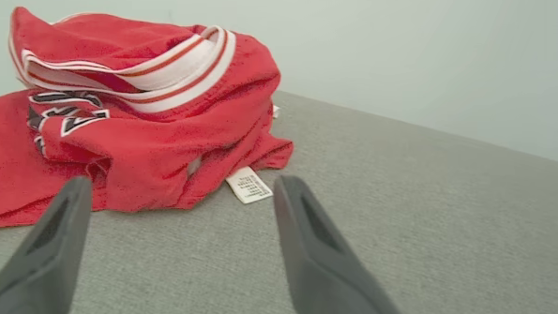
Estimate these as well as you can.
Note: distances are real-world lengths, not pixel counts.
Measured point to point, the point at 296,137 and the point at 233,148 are one hundred thirteen millimetres apart.
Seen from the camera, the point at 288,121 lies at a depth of four hundred sixty-four millimetres.
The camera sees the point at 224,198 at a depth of three hundred twenty-four millimetres.
